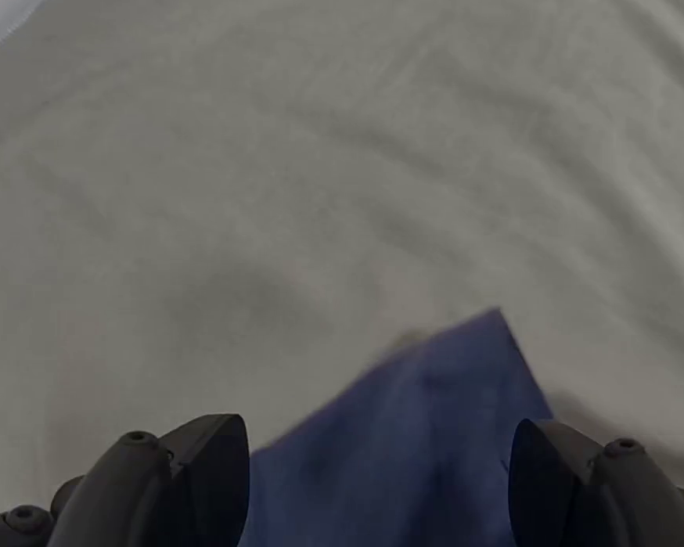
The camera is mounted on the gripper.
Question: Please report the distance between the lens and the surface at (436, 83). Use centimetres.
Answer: 19.4

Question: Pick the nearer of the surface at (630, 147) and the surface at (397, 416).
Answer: surface at (397, 416)

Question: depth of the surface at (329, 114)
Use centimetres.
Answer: 19.6

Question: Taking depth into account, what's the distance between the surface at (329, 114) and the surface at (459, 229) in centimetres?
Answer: 8.5

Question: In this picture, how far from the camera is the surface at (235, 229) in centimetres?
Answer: 17.6

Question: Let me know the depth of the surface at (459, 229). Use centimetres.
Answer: 15.8

